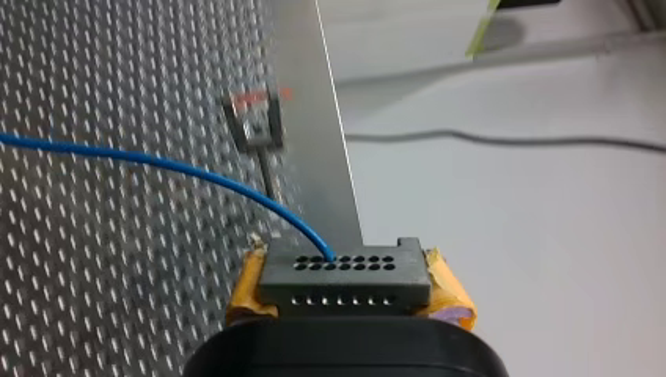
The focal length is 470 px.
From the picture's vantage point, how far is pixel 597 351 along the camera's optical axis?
1057 mm

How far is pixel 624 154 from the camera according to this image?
1228mm

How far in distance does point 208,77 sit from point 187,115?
0.143ft

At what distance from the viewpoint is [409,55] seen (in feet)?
4.04

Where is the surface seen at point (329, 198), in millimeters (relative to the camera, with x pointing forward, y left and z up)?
(413, 5, 3)

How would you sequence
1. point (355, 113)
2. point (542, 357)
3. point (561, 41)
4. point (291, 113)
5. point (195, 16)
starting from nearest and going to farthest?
point (291, 113), point (195, 16), point (542, 357), point (355, 113), point (561, 41)

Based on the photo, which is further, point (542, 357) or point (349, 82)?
point (349, 82)

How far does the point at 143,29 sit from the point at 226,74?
96 mm

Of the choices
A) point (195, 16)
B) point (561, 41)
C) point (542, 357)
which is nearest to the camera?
point (195, 16)

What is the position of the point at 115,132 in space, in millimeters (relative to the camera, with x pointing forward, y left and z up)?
(422, 195, 61)

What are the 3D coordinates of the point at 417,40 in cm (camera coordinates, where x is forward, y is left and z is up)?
(118.2, -20.4, 40.4)

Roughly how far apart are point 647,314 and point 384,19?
91.0 cm

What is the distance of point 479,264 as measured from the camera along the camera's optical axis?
1.11 meters

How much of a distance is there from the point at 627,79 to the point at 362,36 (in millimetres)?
783

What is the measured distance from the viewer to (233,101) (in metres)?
0.26

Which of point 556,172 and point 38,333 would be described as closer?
point 38,333

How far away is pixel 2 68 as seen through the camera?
1.439 feet

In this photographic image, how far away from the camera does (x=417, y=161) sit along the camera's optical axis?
47.32 inches

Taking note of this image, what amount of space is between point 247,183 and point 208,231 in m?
0.05

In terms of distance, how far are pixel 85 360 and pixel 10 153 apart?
19.3 cm

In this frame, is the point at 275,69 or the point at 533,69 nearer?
the point at 275,69

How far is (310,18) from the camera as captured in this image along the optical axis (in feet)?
1.57

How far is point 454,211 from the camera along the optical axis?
45.43 inches
